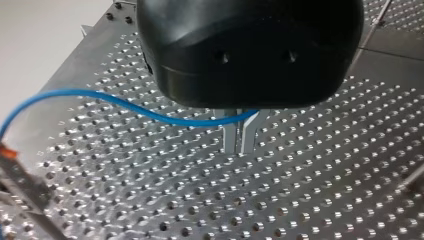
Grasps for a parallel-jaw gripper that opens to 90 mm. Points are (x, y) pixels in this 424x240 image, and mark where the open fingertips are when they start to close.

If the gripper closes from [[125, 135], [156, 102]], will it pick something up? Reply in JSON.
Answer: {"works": true}

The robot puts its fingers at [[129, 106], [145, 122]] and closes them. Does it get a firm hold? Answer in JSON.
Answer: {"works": false, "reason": "too_narrow"}

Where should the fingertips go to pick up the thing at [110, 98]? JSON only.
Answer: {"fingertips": [[129, 123], [145, 105]]}

